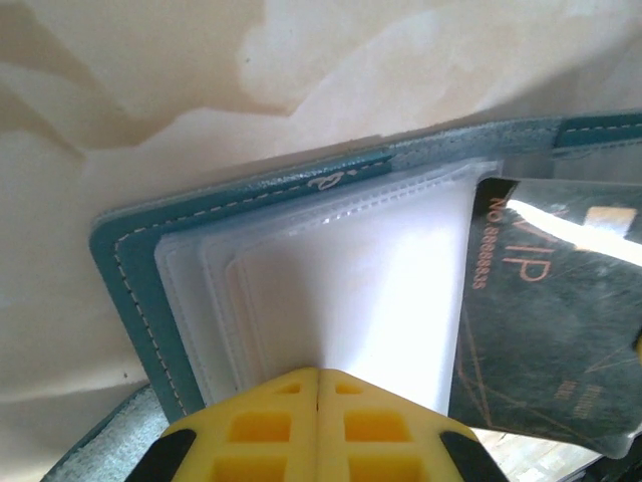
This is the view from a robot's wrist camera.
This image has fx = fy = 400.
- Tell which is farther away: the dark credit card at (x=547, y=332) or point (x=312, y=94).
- The dark credit card at (x=547, y=332).
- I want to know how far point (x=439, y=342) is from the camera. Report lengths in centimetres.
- 10.7 cm.
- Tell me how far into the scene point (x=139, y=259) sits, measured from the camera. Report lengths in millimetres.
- 69 mm.
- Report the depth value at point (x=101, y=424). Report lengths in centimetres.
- 8.5 cm.
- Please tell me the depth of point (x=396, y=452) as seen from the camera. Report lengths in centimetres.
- 6.0 cm.
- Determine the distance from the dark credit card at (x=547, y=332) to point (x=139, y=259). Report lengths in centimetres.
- 9.8 cm.
